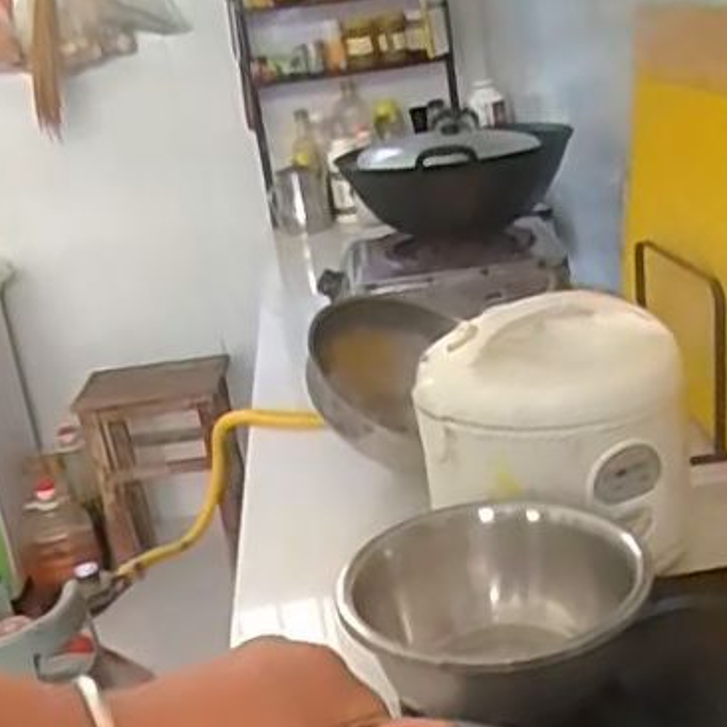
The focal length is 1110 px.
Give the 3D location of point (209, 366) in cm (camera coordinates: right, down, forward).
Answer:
(-37.6, 0.8, 274.3)

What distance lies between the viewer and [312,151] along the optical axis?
287.7 cm

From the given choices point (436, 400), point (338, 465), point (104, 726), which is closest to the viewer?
point (104, 726)

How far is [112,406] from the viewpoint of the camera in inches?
106.46

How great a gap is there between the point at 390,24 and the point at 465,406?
2037mm

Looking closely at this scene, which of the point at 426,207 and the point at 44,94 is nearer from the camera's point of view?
the point at 426,207

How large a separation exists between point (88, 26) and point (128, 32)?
0.12m

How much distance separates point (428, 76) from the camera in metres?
2.79

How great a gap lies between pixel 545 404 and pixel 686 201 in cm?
53.5

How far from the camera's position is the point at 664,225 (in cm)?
138.9

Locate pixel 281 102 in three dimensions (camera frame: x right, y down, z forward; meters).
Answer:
(-0.211, -0.670, 2.877)

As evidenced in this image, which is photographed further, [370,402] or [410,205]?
[410,205]

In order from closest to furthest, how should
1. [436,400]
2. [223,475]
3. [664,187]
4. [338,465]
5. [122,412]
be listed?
1. [436,400]
2. [664,187]
3. [338,465]
4. [223,475]
5. [122,412]

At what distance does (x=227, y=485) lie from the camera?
64.46 inches

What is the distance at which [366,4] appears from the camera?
9.253 feet

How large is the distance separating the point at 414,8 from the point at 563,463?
209.4 cm

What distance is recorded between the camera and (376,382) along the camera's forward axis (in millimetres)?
1392

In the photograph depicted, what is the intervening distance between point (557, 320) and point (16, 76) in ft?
6.91

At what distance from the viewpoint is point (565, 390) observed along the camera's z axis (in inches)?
36.86

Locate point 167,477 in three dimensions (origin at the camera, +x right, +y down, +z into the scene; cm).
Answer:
(-48.0, 28.1, 275.1)

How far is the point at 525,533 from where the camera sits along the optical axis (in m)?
0.85

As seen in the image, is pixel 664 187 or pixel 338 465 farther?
pixel 338 465

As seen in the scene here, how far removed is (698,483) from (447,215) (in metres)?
0.72
